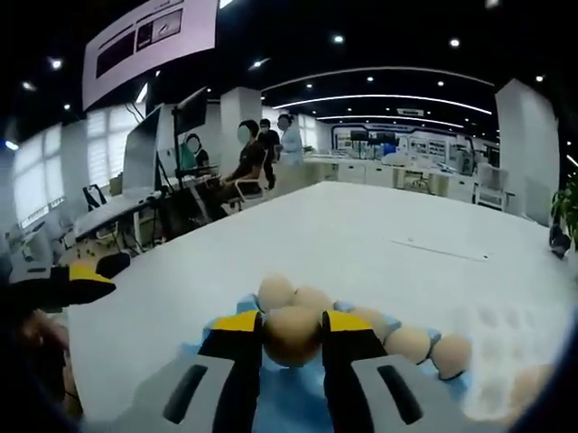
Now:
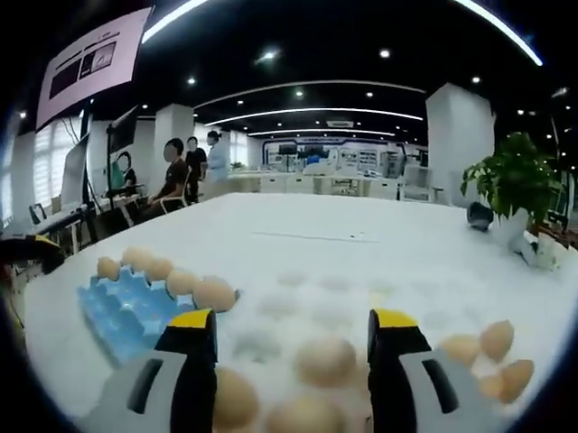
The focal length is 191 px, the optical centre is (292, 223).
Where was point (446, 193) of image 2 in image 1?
[519, 200]
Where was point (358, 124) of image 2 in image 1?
[428, 113]
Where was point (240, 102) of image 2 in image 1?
[309, 86]
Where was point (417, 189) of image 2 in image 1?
[491, 192]
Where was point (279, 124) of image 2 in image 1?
[349, 110]
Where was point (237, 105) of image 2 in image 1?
[305, 88]
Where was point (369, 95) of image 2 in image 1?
[440, 84]
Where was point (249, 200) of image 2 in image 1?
[355, 194]
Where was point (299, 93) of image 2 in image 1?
[369, 78]
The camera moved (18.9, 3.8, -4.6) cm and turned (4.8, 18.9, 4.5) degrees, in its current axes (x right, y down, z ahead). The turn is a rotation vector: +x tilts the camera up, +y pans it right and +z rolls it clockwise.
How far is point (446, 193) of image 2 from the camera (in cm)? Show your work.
In image 1: (519, 200)
Lens distortion: too large to triangulate
Depth ≈ 218.1 cm
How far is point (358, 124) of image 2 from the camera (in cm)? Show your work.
In image 1: (428, 113)
Lens distortion: too large to triangulate
Depth ≈ 507.5 cm
